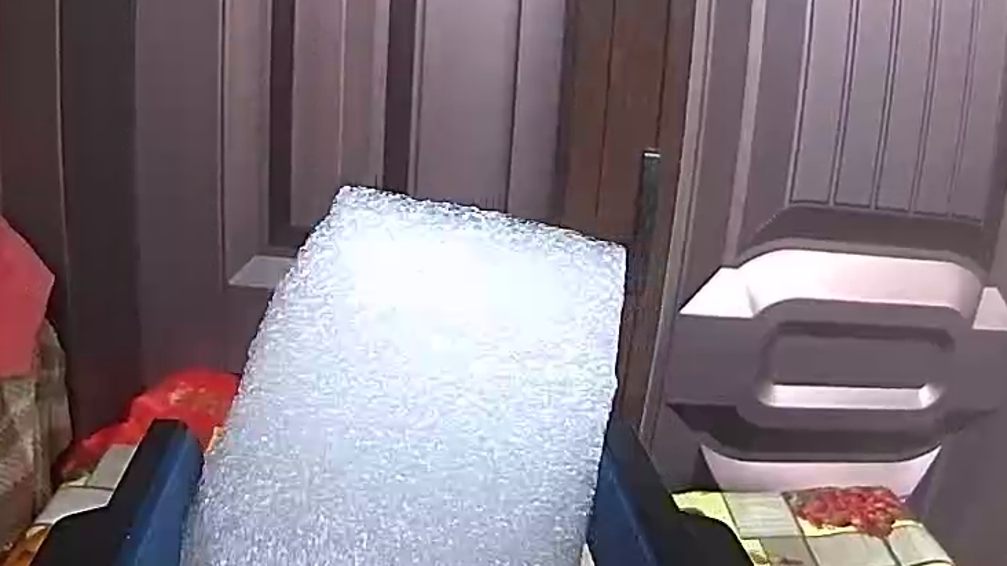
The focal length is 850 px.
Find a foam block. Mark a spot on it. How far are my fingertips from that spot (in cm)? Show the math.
Where the fingertips would meet: at (386, 460), depth ≈ 13.1 cm
Foam block: at (402, 466), depth ≈ 10.6 cm
Forward = object depth - fingertip depth = 10.6 - 13.1 = -2.5 cm
Right of the fingertips ≈ 0.2 cm
Down from the fingertips ≈ -0.6 cm
Straight-line distance = √(forward² + right² + down²) = √((-2.5)² + 0.2² + (-0.6)²) = 2.6 cm
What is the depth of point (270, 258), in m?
1.00
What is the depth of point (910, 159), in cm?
88.2
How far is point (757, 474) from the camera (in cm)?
100.8
